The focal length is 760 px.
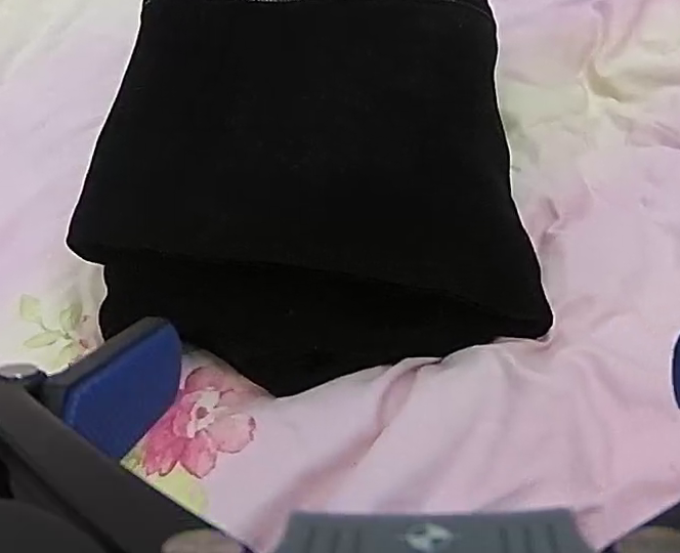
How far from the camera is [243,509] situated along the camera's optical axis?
390mm

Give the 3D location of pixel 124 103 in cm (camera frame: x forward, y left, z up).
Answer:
(47.9, 14.4, 10.9)

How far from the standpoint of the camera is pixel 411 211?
43.8 cm

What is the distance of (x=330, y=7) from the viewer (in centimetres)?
50.9

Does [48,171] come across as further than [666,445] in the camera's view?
Yes

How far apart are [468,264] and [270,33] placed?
21.0cm

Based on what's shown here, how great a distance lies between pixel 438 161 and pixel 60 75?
360 millimetres

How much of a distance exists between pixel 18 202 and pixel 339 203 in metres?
0.274

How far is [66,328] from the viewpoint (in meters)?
0.484

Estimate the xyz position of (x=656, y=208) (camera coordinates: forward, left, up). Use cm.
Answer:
(48.0, -21.3, 4.2)

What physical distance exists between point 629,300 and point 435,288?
125mm

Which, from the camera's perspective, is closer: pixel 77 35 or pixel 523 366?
pixel 523 366

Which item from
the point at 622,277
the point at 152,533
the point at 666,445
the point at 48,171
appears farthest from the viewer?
the point at 48,171

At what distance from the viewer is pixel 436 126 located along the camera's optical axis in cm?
46.5

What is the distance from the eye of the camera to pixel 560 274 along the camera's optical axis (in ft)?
1.527

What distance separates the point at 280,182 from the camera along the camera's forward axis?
0.447 meters

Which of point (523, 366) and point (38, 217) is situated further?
point (38, 217)

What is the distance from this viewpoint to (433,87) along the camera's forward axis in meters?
0.479

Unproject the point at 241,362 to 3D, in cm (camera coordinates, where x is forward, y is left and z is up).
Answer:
(45.6, 6.0, -5.2)

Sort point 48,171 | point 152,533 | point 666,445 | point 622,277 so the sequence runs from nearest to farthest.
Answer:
point 152,533 → point 666,445 → point 622,277 → point 48,171

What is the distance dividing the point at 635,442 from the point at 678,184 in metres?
0.199

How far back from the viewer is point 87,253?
445 millimetres

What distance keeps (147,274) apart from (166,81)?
0.129 metres
